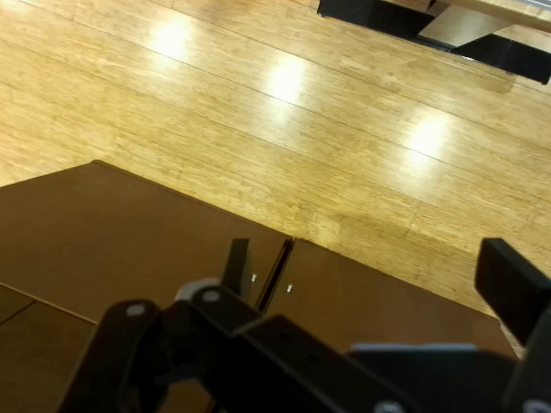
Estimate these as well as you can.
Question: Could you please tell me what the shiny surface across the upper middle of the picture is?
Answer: A light wood-plank floor

Question: distance from camera to point [364, 65]? Measure in cm. Answer in a sentence.
Answer: Seen from the camera, point [364, 65] lies at a depth of 127 centimeters.

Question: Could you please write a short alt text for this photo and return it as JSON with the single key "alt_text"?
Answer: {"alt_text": "Downward view past black gripper parts of brown panels and a shiny light wood floor"}

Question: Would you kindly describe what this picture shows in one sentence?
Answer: Seen from above, dark gripper parts hang over brown flat-topped furniture or panels, with a shiny, light wood-plank floor beyond and a black frame-like structure at the upper right.

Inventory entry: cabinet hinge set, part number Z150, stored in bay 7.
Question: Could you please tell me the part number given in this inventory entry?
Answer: Z150

